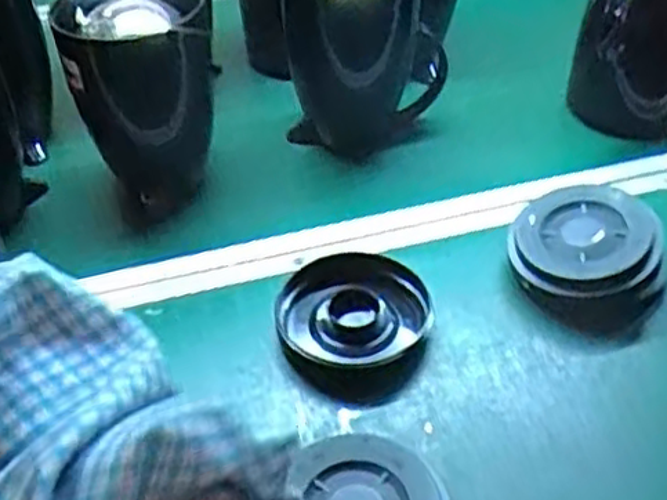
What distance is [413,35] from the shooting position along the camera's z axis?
0.804 m

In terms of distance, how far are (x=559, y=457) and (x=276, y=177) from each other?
16.27 inches

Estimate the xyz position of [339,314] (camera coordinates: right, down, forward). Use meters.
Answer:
(0.004, 0.052, 0.681)

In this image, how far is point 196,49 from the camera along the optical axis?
73.7 centimetres

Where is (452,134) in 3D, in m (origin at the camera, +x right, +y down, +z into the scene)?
(0.128, -0.124, 0.903)

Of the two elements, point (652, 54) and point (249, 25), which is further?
point (249, 25)

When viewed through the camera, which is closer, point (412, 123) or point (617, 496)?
point (617, 496)

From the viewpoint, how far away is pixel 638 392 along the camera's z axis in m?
0.631

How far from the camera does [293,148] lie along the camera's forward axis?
87.6 cm

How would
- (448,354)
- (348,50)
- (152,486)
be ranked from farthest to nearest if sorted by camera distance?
1. (348,50)
2. (448,354)
3. (152,486)

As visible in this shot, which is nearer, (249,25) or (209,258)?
(209,258)

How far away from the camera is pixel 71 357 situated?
10.30 inches

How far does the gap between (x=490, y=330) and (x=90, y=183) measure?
16.74 inches

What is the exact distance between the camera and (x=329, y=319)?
679 mm

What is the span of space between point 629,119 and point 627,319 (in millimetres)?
303

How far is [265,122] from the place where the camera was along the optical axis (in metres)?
0.916

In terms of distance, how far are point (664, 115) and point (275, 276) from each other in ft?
1.572

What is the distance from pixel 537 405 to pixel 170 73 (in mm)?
423

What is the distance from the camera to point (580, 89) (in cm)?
89.3

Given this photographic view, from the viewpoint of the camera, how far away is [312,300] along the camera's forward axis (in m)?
0.689

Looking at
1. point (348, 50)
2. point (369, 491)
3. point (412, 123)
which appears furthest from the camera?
point (412, 123)

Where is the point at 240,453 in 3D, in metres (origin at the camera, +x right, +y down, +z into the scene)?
(-0.026, 0.056, 0.232)

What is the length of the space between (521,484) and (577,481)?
0.138 ft
